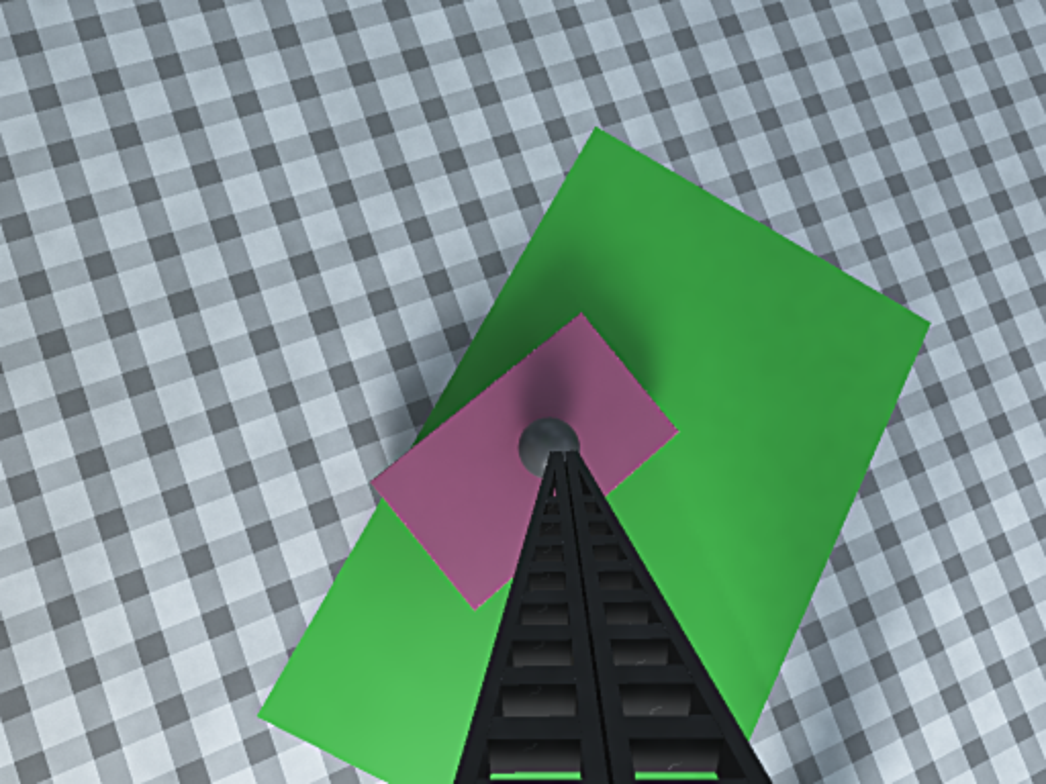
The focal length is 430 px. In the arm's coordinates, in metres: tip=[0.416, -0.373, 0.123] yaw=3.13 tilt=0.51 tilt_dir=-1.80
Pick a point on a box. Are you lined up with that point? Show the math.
Box: pixel (483, 472)
Spot straight below the gripper: (528, 444)
Error right in the image: about -0.031 m
Error up in the image: about -0.020 m
Image right, in the arm's axes = (cos(yaw), sin(yaw)) = (cos(3.13), sin(3.13)) = (-1.000, 0.012)
Image up, in the arm's axes = (-sin(yaw), cos(yaw)) = (-0.012, -1.000)
Move = error right * image right + error up * image up = -0.031 * (-1.000, 0.012) + (-0.020) * (-0.012, -1.000) = (0.031, 0.020) m
Goal = tip + move = (0.416, -0.373) + (0.031, 0.020) = (0.447, -0.353) m
Length of the move = sqrt(0.031^2 + 0.020^2) = 0.037 m
Lined up (within 0.02 m)? 0.037 >= 0.02, so no
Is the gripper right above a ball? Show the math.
Ball: pixel (544, 442)
Spot straight below the gripper: (528, 444)
Error right in the image: about 0.009 m
Error up in the image: about 0.002 m
Image right, in the arm's axes = (cos(yaw), sin(yaw)) = (cos(3.13), sin(3.13)) = (-1.000, 0.012)
Image up, in the arm's axes = (-sin(yaw), cos(yaw)) = (-0.012, -1.000)
Move = error right * image right + error up * image up = 0.009 * (-1.000, 0.012) + 0.002 * (-0.012, -1.000) = (-0.009, -0.002) m
Goal = tip + move = (0.416, -0.373) + (-0.009, -0.002) = (0.407, -0.375) m
Length of the move = sqrt((-0.009)^2 + (-0.002)^2) = 0.009 m
Lined up (within 0.02 m)? 0.009 < 0.02, so yes
